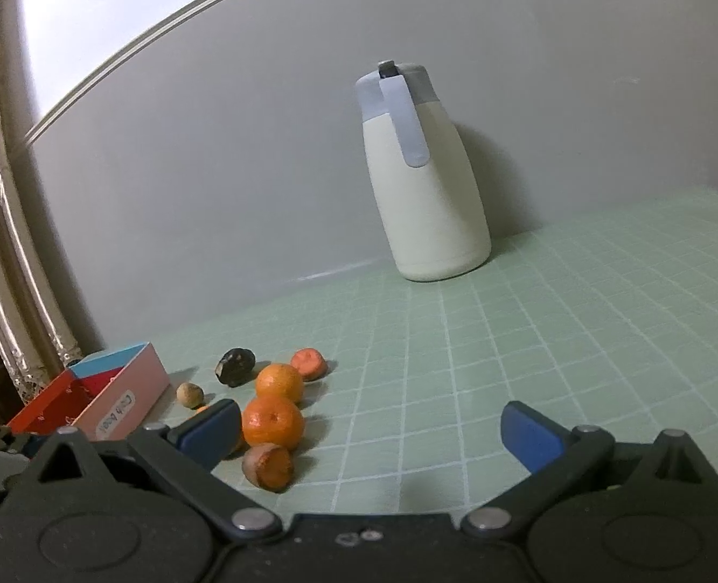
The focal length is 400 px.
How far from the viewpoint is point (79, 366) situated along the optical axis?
448mm

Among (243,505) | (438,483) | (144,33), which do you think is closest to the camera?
(243,505)

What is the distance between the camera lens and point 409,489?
0.648ft

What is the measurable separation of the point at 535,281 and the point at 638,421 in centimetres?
23.4

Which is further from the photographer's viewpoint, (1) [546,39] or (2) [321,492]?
(1) [546,39]

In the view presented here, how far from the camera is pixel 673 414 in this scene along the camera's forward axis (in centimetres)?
16.3

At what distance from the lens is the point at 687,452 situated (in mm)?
63

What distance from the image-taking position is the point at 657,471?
0.202 feet

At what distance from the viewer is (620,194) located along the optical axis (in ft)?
1.699

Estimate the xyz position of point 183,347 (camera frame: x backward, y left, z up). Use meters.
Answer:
(-0.568, 0.268, -0.083)

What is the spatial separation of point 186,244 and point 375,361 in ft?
1.595

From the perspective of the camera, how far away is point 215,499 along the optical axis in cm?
6.1

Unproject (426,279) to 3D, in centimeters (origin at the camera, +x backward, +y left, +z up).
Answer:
(-49.2, -8.3, 1.5)

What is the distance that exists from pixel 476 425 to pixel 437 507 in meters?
0.066

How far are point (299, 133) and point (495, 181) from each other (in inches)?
11.98

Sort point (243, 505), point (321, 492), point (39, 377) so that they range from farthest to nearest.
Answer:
point (39, 377)
point (321, 492)
point (243, 505)

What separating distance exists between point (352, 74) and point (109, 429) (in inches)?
21.92

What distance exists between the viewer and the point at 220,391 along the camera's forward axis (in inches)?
15.37

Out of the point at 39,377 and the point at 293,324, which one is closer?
the point at 293,324

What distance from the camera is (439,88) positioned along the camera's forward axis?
52.3cm

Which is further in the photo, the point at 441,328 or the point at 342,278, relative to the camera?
the point at 342,278

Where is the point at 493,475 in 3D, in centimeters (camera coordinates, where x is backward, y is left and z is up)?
(-18.5, -6.9, -9.5)

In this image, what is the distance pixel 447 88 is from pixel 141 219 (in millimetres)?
582
